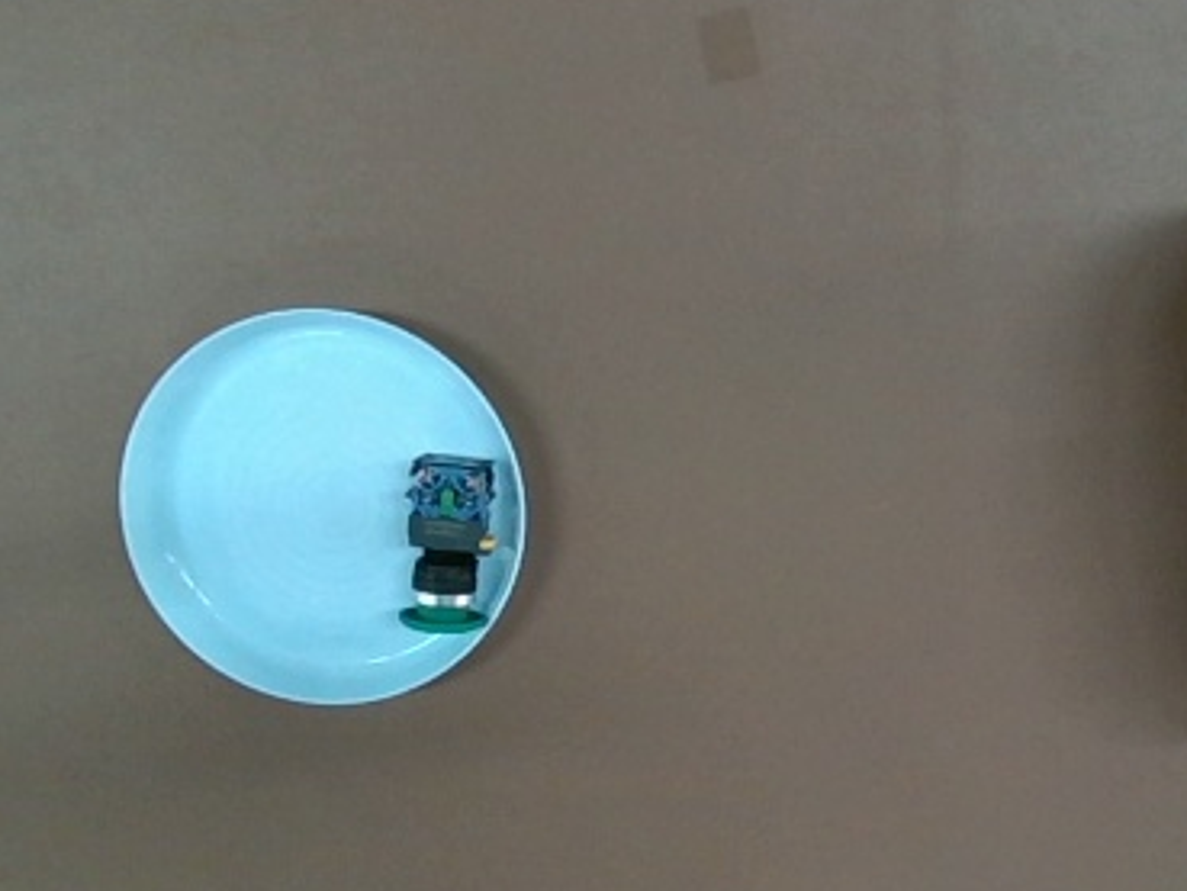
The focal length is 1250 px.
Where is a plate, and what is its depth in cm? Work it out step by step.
Pixel: (271, 448)
Endpoints: (120, 506), (522, 506)
Apparent size = 522 - 120 = 402 px
Physical size ≈ 18.5 cm
Depth = focal length * physical size / apparent size = 1250 * 18.5 / 402 = 57.5 cm
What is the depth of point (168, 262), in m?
0.566
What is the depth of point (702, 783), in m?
0.613
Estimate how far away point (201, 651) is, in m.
0.582
